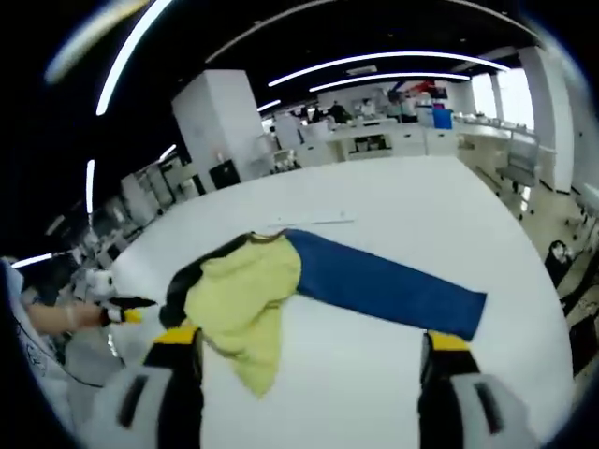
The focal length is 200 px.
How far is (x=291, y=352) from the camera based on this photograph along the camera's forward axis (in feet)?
0.809

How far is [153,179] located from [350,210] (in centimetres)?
640.1

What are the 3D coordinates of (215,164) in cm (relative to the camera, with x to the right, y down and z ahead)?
(-148.2, -122.2, 268.8)

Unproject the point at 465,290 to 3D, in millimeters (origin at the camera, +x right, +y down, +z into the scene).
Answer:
(243, 77, 228)

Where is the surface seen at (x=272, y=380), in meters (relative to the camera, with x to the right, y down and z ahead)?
(-0.049, 0.187, 0.213)

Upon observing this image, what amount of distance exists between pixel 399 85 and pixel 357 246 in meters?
6.365

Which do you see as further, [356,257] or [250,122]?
[250,122]

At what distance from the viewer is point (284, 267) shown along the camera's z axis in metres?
0.399

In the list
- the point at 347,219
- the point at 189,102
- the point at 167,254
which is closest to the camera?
the point at 347,219

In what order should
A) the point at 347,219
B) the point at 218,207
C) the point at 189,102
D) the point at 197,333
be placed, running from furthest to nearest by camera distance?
1. the point at 189,102
2. the point at 218,207
3. the point at 347,219
4. the point at 197,333

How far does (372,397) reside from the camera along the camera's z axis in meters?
0.165

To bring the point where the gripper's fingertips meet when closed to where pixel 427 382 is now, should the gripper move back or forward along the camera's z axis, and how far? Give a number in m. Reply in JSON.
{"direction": "back", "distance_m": 0.067}

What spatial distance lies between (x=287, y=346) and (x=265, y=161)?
10.480 ft

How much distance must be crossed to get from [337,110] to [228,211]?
17.719ft

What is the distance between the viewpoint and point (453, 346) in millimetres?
72

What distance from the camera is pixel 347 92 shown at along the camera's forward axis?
4.718m

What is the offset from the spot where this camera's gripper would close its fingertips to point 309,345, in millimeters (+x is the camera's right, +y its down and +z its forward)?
(-11, 92, 122)

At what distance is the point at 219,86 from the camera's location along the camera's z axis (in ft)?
6.746

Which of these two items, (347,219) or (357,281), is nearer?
(357,281)

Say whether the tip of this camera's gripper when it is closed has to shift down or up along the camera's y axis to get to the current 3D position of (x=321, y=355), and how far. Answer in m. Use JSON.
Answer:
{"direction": "down", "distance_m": 0.098}

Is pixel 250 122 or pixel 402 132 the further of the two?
pixel 250 122

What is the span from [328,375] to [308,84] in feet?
21.927

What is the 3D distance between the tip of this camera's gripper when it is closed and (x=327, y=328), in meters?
0.156

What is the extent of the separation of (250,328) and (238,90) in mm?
3558

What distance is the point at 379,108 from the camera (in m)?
4.518

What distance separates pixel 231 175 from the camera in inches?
101.68

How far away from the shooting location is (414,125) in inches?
82.14
